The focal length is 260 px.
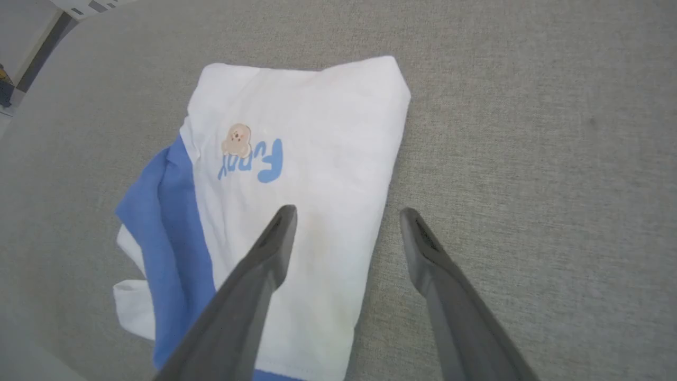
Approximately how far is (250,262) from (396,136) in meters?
0.11

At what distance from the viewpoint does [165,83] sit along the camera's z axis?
266 mm

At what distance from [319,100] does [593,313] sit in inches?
7.41

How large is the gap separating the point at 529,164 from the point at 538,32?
9.9 cm

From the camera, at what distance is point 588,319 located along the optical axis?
0.12 m

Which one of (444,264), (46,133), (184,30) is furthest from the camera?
(46,133)

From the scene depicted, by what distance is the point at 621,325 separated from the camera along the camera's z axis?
0.382ft

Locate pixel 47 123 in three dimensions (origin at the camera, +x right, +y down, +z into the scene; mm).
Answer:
(-397, -91, 335)

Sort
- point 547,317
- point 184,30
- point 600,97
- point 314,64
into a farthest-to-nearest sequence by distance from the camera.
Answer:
1. point 184,30
2. point 314,64
3. point 600,97
4. point 547,317

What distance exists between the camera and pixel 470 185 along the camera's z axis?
154 millimetres

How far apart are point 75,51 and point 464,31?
0.54 meters

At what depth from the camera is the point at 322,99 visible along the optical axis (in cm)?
16.8

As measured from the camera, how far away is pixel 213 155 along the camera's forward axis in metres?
0.19

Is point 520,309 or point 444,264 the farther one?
point 520,309

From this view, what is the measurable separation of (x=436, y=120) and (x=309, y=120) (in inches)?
3.29

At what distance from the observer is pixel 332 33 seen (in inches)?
8.63

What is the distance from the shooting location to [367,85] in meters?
0.16

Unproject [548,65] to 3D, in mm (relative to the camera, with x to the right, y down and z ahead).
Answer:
(137, -80, 161)

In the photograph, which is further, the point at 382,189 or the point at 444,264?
the point at 382,189

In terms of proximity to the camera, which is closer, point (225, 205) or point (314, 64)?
point (225, 205)

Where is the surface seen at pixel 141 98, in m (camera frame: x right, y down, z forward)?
(-0.212, -0.099, 0.275)

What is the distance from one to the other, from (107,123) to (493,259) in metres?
0.39

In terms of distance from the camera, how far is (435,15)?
196 mm
